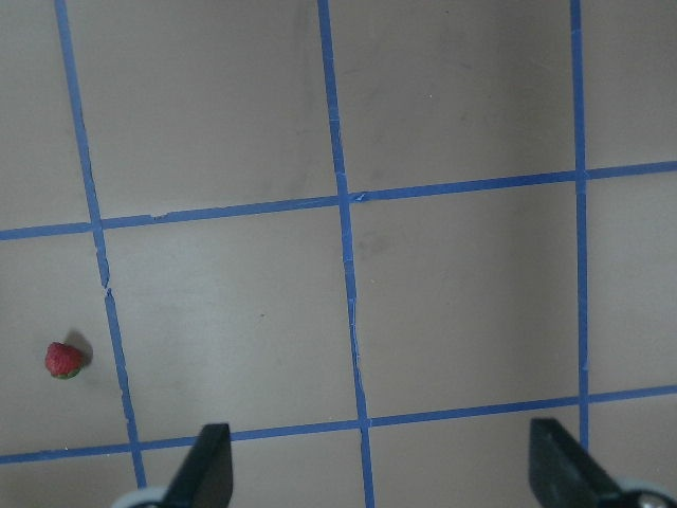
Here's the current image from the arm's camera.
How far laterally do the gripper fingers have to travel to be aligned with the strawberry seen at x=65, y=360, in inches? left 11.2 in
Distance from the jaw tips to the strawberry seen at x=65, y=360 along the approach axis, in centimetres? 30.7 cm
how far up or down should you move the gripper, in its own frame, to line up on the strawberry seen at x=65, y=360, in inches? down 3.0 in
